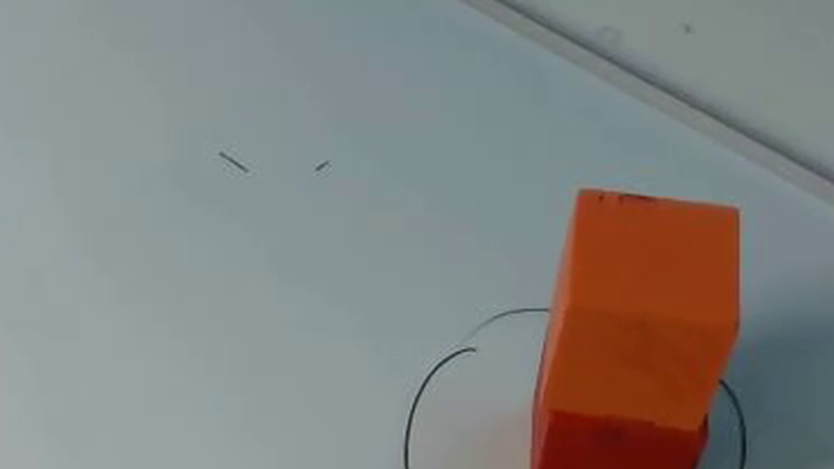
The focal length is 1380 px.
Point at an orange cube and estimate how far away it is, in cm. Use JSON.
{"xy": [645, 307], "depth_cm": 40.4}
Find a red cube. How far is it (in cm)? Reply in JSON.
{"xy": [611, 461], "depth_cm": 45.5}
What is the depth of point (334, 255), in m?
0.57
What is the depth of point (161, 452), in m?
0.50
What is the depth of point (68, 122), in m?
0.63
